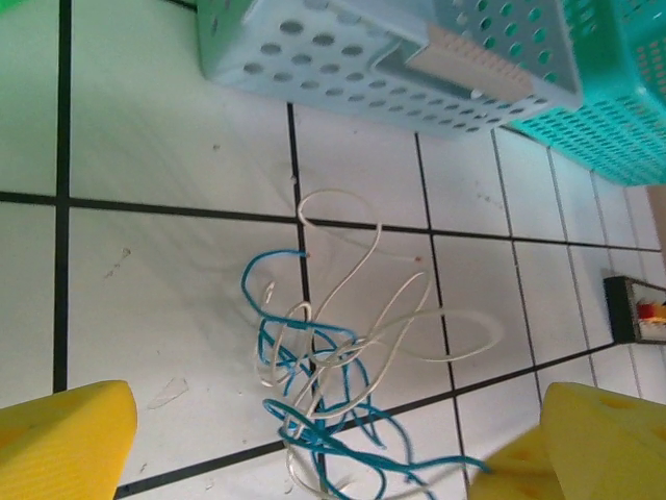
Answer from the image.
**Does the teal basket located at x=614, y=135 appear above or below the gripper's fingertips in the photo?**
above

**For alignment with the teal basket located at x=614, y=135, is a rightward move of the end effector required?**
yep

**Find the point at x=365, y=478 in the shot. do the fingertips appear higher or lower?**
higher

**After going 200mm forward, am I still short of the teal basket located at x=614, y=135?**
yep

